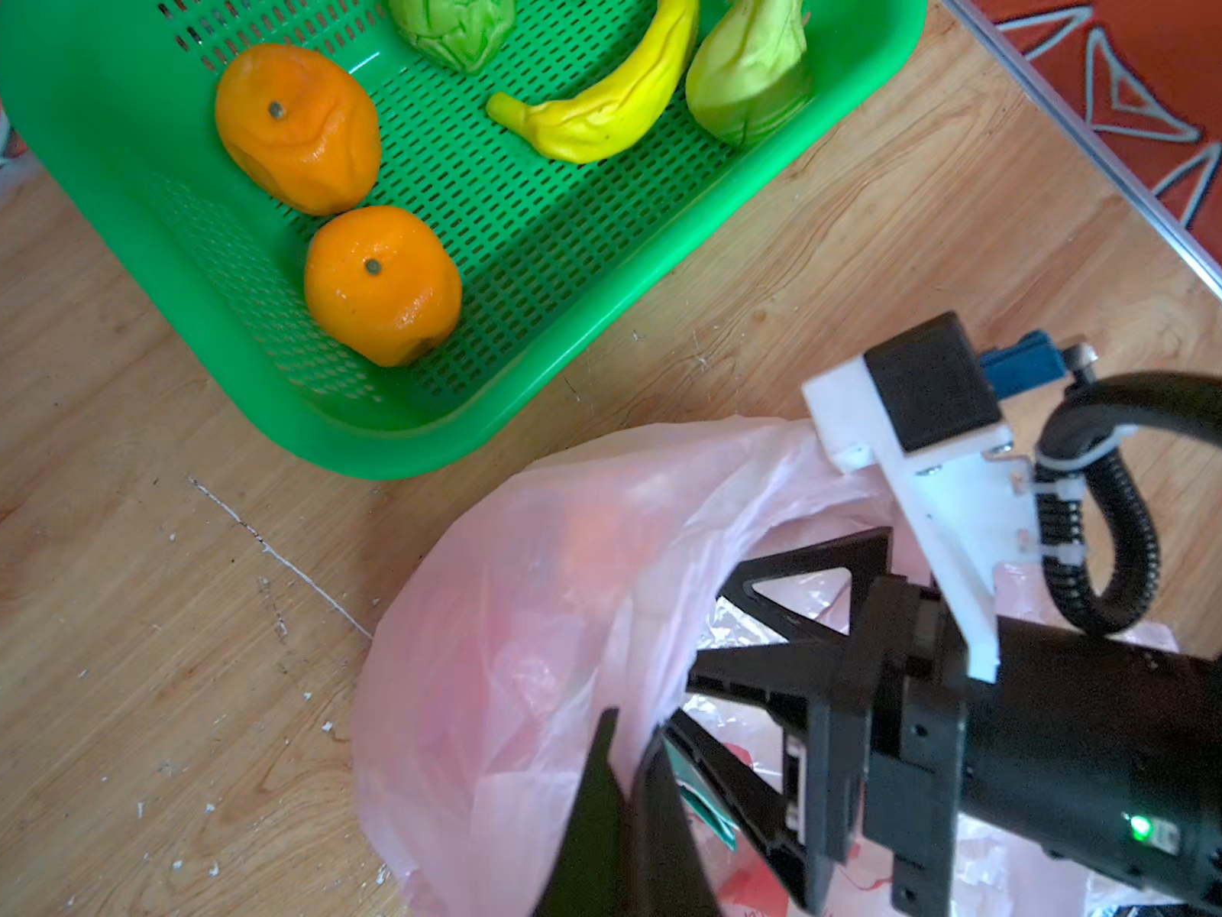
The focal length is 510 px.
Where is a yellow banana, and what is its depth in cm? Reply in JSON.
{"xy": [585, 128], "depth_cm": 29.3}
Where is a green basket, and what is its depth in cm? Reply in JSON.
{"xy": [560, 237], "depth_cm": 31.3}
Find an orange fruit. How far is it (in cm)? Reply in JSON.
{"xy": [295, 112], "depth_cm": 25.6}
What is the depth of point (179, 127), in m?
0.258
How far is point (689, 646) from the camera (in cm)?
10.1
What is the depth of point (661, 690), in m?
0.091
